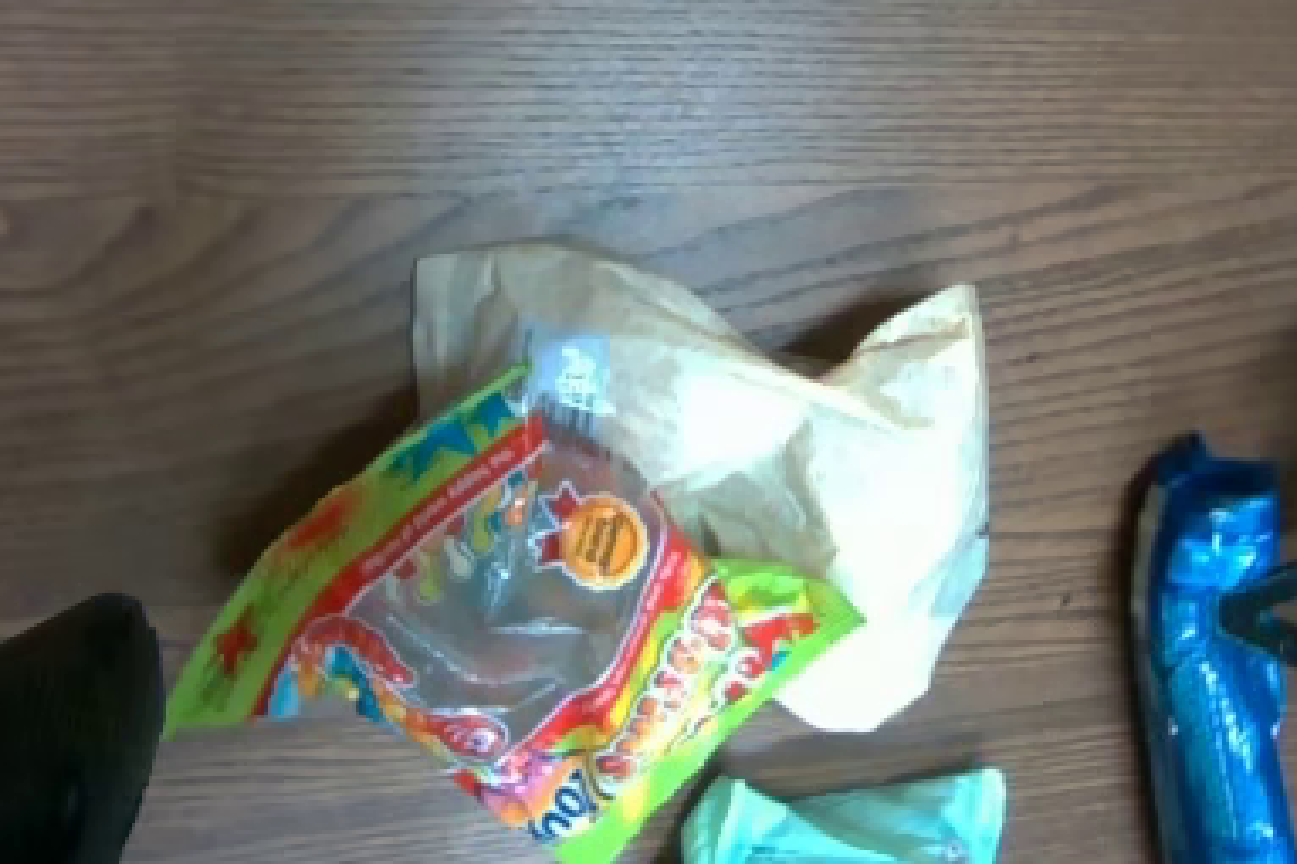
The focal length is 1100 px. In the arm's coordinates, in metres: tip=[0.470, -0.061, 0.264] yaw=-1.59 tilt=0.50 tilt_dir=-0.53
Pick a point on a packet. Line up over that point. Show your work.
Packet: at (489, 601)
Spot straight below the gripper: (517, 376)
Offset right in the picture ≈ -0.007 m
Offset up in the picture ≈ -0.059 m
Picture right, in the arm's axes = (cos(yaw), sin(yaw)) = (cos(-1.59), sin(-1.59)) = (-0.019, -1.000)
Picture up, in the arm's axes = (-sin(yaw), cos(yaw)) = (1.000, -0.019)
Move = offset right × picture right + offset up × picture up = -0.007 × (-0.019, -1.000) + (-0.059) × (1.000, -0.019) = (-0.059, 0.008) m
New position = tip + move = (0.470, -0.061) + (-0.059, 0.008) = (0.411, -0.053) m
Distance to move = √((-0.059)² + 0.008²) = 0.060 m
Lined up before moving (within 0.02 m)? 0.060 ≥ 0.02, so no
